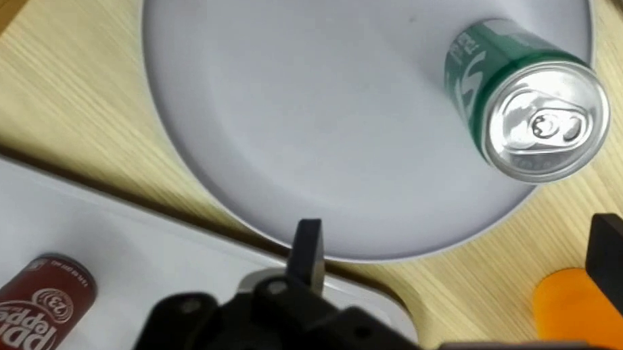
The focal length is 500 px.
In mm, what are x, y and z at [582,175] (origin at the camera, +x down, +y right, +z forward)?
(0, 175, 305)

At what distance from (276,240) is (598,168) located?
21.7cm

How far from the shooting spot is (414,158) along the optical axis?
320 millimetres

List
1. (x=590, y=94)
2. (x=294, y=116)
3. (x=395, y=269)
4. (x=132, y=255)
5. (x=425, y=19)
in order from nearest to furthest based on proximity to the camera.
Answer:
(x=590, y=94)
(x=425, y=19)
(x=294, y=116)
(x=395, y=269)
(x=132, y=255)

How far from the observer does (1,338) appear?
333 mm

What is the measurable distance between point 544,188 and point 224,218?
224mm

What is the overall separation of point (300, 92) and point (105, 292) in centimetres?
23.7

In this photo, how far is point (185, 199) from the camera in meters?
0.37

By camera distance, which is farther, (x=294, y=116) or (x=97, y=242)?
(x=97, y=242)

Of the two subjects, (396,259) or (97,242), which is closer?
(396,259)

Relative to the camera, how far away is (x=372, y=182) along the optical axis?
1.092 ft

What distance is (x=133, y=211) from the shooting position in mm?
361

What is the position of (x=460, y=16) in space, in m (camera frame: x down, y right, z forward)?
(-0.091, 0.085, 0.278)

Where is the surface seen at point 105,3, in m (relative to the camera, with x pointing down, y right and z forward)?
(-0.103, -0.122, 0.315)

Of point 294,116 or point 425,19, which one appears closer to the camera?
point 425,19

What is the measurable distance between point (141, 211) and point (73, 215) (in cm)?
6.4

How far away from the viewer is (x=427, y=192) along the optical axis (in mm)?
328

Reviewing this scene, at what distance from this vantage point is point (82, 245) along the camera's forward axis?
0.40 m

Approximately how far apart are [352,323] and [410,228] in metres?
0.25

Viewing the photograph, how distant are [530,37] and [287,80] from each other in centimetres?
14.8

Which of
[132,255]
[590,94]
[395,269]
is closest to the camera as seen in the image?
[590,94]

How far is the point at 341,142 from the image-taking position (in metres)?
0.33

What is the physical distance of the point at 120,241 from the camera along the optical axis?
1.282 ft
